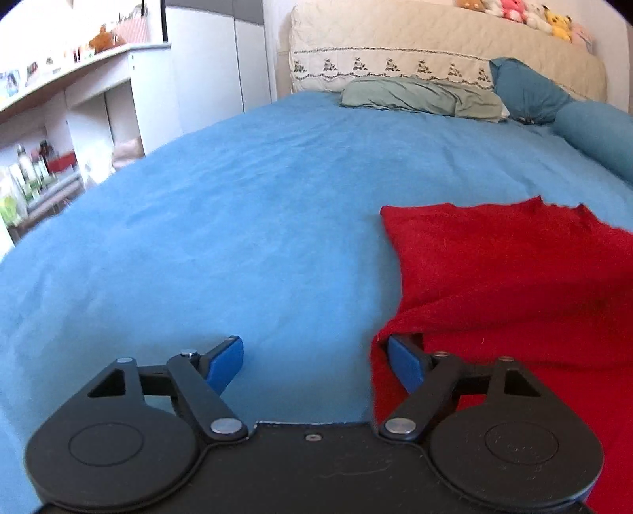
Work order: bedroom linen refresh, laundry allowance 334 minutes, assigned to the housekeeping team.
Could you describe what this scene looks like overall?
A bedroom is seen from the foot of a bed, with a black two-fingered gripper at the bottom edge. A red cloth lies on the bedding on the right, and pillows and a padded headboard are at the far end. White furniture holding assorted small items stands on the left.
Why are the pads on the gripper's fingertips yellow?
They're blue, not yellow.
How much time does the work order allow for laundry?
The work order allows 334 minutes for laundry.
Distance of the blue bed sheet at (245,222) relative to the dark blue pillow at (526,93) in inches? Format: JSON
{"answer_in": 54.7}
camera distance: the dark blue pillow at (526,93) less than the point at (147,291)? Format: JSON
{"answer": false}
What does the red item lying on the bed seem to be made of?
It seems to be made of a soft, fuzzy fabric.
What's the z-distance of the blue bed sheet at (245,222) from the camera in inches? Format: JSON
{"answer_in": 10.0}
How far does the headboard at (435,44) lie from the point of view of this shot in inches? Format: JSON
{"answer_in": 38.5}
